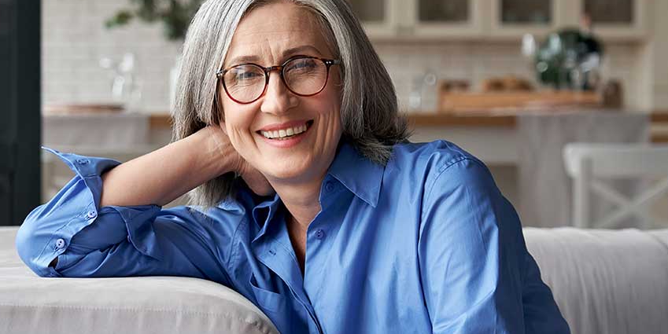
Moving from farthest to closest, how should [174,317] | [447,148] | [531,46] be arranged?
[531,46], [447,148], [174,317]

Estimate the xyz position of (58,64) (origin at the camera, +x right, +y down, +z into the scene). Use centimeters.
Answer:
(-166, -62, 604)

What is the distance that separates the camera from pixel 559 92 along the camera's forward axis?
4.44 m

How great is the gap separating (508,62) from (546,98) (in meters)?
1.85

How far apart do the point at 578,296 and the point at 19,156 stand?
4.42ft

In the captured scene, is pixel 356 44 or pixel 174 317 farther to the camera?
pixel 356 44

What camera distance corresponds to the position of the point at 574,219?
160 inches

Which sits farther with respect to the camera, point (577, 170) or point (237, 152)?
point (577, 170)

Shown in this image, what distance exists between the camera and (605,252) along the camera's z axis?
162 centimetres

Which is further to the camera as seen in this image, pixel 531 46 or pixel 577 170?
pixel 531 46

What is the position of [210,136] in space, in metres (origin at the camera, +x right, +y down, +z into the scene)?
(-0.17, -0.04, 1.34)

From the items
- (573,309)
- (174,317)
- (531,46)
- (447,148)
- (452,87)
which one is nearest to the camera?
(174,317)

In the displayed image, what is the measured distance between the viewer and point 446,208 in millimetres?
1123

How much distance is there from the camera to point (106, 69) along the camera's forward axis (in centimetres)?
598

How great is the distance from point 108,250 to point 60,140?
287cm

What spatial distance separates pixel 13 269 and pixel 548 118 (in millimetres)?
3064

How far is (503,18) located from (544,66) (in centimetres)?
161

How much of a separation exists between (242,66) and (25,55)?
121cm

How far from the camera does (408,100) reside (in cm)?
590

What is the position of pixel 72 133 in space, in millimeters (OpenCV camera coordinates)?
(-1059, -134, 4054)

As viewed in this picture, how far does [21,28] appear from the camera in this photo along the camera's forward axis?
2.27 metres

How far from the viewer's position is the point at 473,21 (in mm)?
6034

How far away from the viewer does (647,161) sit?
3.84 m
